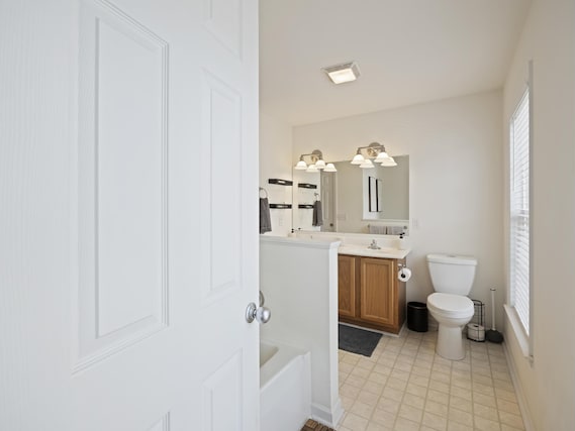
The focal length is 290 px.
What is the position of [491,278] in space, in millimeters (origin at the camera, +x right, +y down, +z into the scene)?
(2021, 620, 2936)

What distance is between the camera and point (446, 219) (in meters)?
3.12

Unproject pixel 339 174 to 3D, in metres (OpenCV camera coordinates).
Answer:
(0.67, -0.54, 3.81)

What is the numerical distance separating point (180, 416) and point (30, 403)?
0.35 meters

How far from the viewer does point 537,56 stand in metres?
1.58

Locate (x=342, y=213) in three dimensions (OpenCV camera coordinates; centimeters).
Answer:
(70, -3, 378)

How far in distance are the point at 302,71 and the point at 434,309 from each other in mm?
2323

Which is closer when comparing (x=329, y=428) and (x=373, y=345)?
(x=329, y=428)

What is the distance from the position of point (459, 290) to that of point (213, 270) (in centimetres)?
287

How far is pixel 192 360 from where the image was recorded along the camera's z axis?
689 mm

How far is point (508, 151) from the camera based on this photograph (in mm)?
2493

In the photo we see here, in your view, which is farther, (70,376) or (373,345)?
(373,345)

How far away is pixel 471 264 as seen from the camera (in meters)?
2.83

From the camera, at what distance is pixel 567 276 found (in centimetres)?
114

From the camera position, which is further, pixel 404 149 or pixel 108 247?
pixel 404 149

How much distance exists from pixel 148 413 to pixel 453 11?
2.33 meters

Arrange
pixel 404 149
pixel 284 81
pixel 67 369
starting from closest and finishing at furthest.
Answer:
pixel 67 369
pixel 284 81
pixel 404 149

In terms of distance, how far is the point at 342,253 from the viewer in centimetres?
312

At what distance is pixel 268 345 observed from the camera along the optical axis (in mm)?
1947

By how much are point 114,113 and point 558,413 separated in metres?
1.89

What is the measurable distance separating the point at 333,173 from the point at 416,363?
233 centimetres

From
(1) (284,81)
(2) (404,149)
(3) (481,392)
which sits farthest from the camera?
(2) (404,149)

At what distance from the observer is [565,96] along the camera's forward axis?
116 centimetres
